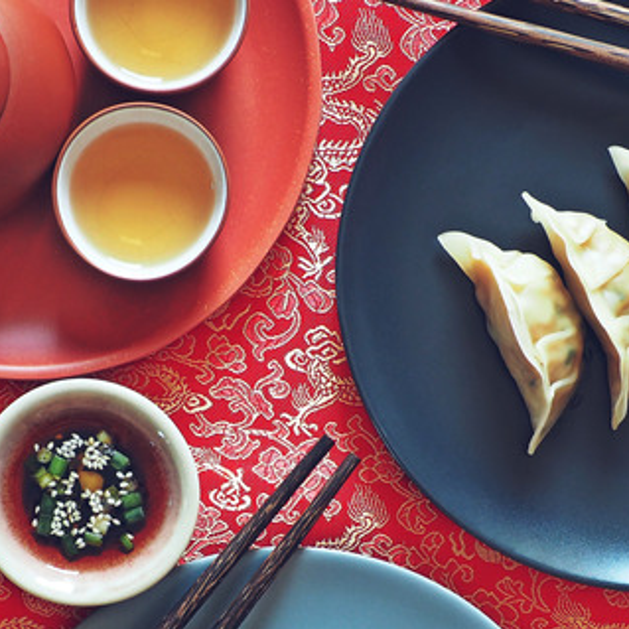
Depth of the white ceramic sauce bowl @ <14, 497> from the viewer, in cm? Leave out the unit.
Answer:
49.5
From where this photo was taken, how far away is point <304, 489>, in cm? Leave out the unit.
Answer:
51.1
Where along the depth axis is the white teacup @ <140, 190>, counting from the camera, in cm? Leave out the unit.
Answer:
50.2
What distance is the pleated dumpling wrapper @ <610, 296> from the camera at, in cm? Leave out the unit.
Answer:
49.9
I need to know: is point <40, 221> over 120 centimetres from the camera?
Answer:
No.
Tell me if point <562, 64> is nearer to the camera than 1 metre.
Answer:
Yes.
